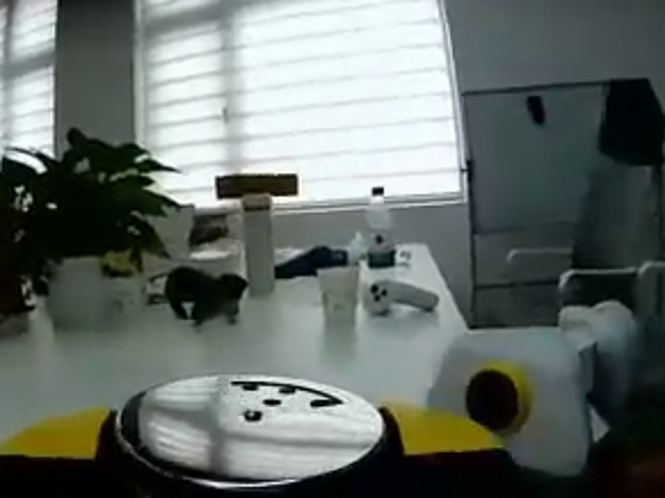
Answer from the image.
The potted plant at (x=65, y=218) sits 76 cm from the camera.
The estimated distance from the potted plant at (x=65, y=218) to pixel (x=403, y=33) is 194 cm.
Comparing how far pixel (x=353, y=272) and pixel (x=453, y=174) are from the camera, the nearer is pixel (x=353, y=272).
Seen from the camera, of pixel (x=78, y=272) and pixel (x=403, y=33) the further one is pixel (x=403, y=33).
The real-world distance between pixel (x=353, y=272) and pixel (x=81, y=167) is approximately 55 cm.
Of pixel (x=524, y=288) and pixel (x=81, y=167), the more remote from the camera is pixel (x=524, y=288).
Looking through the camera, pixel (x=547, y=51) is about 201 cm away.
